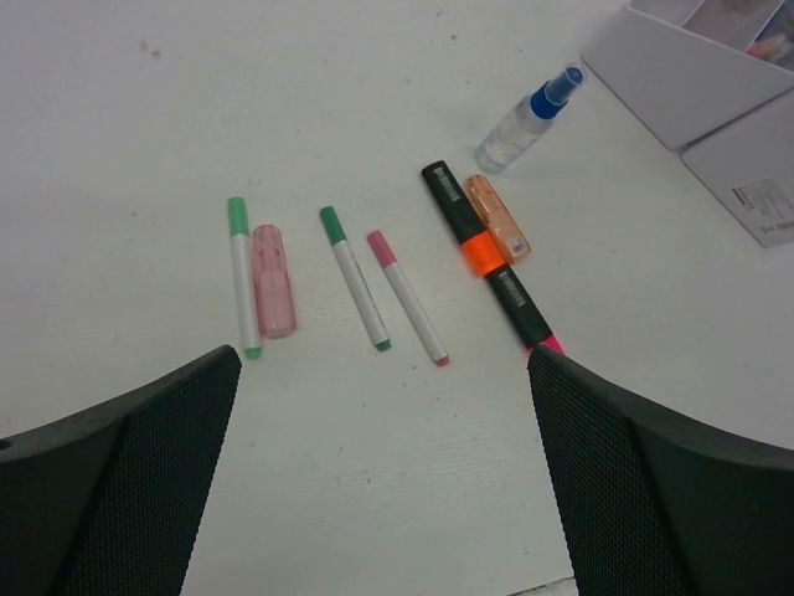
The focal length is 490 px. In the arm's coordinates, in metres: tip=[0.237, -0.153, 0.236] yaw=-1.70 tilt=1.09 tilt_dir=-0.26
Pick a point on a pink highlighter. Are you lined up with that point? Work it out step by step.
Pink highlighter: pixel (271, 276)
Spot straight below the gripper: (314, 400)
Gap right in the picture ≈ -0.037 m
Gap up in the picture ≈ 0.090 m
Picture right, in the arm's axes = (cos(yaw), sin(yaw)) = (cos(-1.70), sin(-1.70)) = (-0.129, -0.992)
Picture up, in the arm's axes = (-sin(yaw), cos(yaw)) = (0.992, -0.129)
Move = gap right × picture right + gap up × picture up = -0.037 × (-0.129, -0.992) + 0.090 × (0.992, -0.129) = (0.094, 0.025) m
Goal = tip + move = (0.237, -0.153) + (0.094, 0.025) = (0.331, -0.128) m
Distance to move = √(0.094² + 0.025²) = 0.097 m
Lined up (within 0.02 m)? 0.097 ≥ 0.02, so no
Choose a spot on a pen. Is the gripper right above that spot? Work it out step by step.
Pen: pixel (343, 253)
Spot straight below the gripper: (314, 400)
Gap right in the picture ≈ 0.016 m
Gap up in the picture ≈ 0.114 m
Picture right, in the arm's axes = (cos(yaw), sin(yaw)) = (cos(-1.70), sin(-1.70)) = (-0.129, -0.992)
Picture up, in the arm's axes = (-sin(yaw), cos(yaw)) = (0.992, -0.129)
Move = gap right × picture right + gap up × picture up = 0.016 × (-0.129, -0.992) + 0.114 × (0.992, -0.129) = (0.111, -0.031) m
Goal = tip + move = (0.237, -0.153) + (0.111, -0.031) = (0.348, -0.184) m
Distance to move = √(0.111² + (-0.031)²) = 0.115 m
Lined up (within 0.02 m)? 0.115 ≥ 0.02, so no
